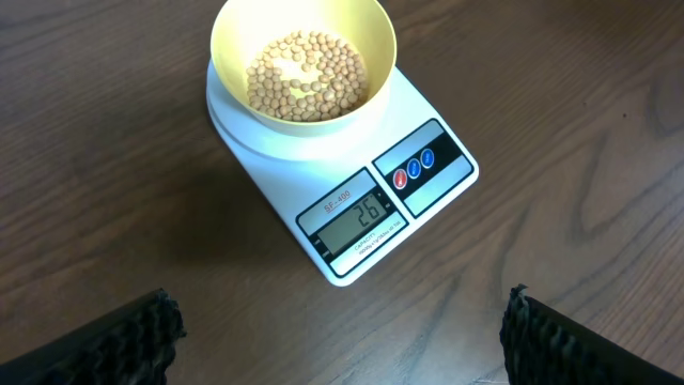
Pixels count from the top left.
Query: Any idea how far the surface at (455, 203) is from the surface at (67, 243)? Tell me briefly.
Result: Looks like 30.0 centimetres.
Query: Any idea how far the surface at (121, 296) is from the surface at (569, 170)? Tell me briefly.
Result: Looks like 37.5 centimetres.
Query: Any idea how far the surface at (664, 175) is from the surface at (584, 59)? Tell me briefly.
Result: Looks like 13.2 centimetres.
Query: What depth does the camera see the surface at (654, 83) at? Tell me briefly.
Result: The surface at (654, 83) sits about 33.9 centimetres away.
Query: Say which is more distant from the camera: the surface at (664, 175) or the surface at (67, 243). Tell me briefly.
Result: Looks like the surface at (664, 175).
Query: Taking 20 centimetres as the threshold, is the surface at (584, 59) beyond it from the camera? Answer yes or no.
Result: Yes.
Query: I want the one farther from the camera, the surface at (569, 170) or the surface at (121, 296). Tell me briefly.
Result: The surface at (569, 170), I'd say.
